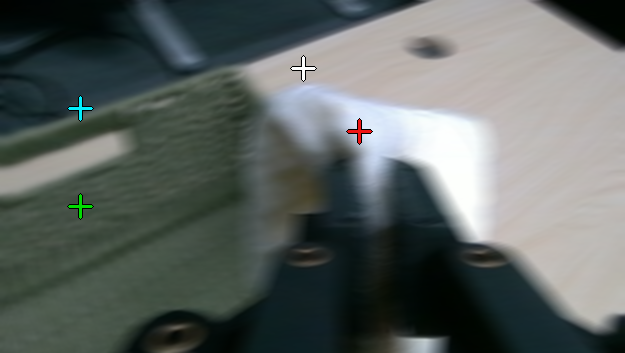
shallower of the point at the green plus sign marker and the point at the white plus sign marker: point at the green plus sign marker
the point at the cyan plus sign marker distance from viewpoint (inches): 51.2
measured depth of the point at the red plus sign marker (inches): 4.1
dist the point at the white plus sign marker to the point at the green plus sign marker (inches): 10.9
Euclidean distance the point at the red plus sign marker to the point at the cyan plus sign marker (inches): 55.8
